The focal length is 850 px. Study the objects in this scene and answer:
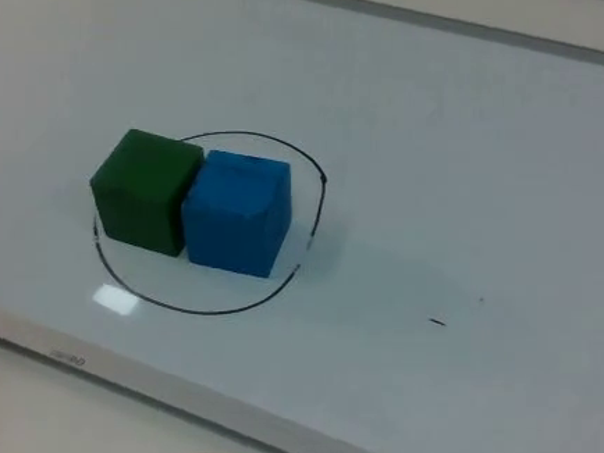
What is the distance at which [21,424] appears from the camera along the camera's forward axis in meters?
0.434

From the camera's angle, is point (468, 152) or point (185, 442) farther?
point (468, 152)

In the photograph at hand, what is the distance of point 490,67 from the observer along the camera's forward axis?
626 millimetres

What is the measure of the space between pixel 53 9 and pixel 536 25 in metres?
0.383

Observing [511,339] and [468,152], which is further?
[468,152]

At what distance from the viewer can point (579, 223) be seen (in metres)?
0.520

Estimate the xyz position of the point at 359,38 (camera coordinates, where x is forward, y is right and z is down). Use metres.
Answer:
(0.657, 0.043, -0.142)

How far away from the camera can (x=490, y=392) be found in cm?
43.8

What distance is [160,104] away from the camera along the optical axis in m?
0.611

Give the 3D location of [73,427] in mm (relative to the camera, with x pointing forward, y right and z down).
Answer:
(432, -119, 105)

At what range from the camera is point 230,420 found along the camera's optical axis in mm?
429

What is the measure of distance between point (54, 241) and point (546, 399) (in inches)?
11.88

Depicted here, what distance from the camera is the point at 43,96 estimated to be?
624mm

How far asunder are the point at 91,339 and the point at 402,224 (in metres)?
0.198

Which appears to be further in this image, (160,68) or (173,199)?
(160,68)

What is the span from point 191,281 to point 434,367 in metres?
0.149

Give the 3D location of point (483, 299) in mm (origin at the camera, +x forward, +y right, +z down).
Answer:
(480, 102, 41)

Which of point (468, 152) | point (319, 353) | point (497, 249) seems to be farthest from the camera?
point (468, 152)

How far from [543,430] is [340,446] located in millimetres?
101

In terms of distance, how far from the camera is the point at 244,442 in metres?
0.425

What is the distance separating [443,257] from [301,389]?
12.4 centimetres

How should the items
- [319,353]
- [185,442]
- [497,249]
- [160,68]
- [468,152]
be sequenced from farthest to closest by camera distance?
[160,68] > [468,152] > [497,249] > [319,353] > [185,442]

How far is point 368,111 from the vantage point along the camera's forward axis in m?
0.597
